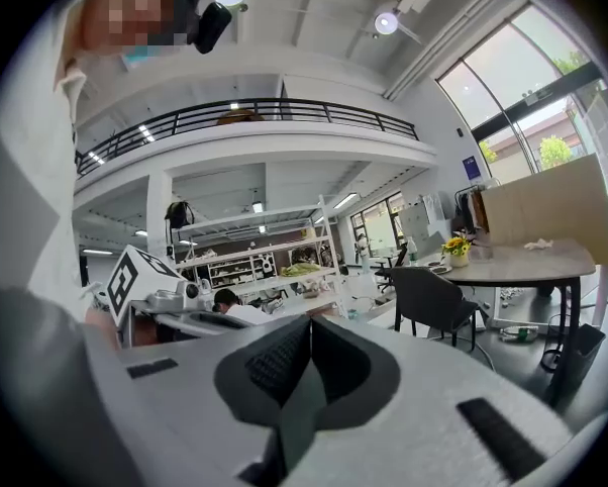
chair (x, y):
(432, 300)
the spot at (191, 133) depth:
4.9 ft
